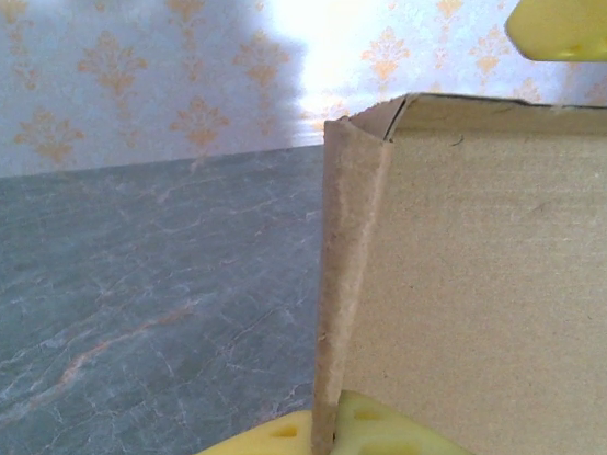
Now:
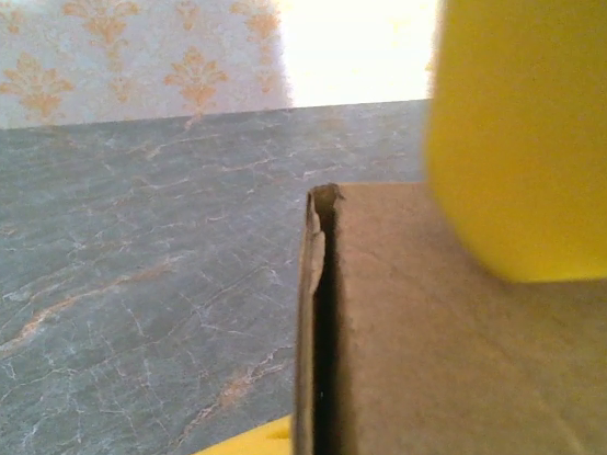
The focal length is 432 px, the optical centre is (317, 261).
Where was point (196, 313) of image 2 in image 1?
[221, 353]
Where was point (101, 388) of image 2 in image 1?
[142, 428]
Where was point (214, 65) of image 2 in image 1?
[216, 111]
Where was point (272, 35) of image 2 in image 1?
[270, 83]
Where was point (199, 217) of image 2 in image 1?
[214, 260]
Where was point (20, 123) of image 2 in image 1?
[33, 170]
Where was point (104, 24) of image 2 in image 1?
[115, 78]
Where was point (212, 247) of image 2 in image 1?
[228, 289]
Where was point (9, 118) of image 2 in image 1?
[23, 166]
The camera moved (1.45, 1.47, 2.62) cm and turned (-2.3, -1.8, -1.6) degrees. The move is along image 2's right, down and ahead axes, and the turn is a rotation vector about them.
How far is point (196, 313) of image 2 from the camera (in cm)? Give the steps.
Same point in image 1: (221, 353)
Lens distortion: small
Without the rotation = (221, 353) rotated by (2.3, 1.8, 1.6) degrees = (234, 332)
Disparity in x = 234 − 196 = 38 px
Pixels from centre = 234 − 317 = -83 px
Depth = (focal length × move right − pixels from centre × move ahead) ÷ disparity = (432 × 1.45 − (-83) × 2.62) ÷ 38 = (626.4 − (-217.46)) ÷ 38 = 843.86 ÷ 38 = 22.2 cm
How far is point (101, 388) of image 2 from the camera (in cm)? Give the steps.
Same point in image 1: (142, 428)
Lens distortion: small
Without the rotation = (142, 428) rotated by (2.3, 1.8, 1.6) degrees = (156, 402)
Disparity in x = 156 − 101 = 55 px
Pixels from centre = 156 − 317 = -161 px
Depth = (focal length × move right − pixels from centre × move ahead) ÷ disparity = (432 × 1.45 − (-161) × 2.62) ÷ 55 = (626.4 − (-421.82)) ÷ 55 = 1048.22 ÷ 55 = 19.1 cm
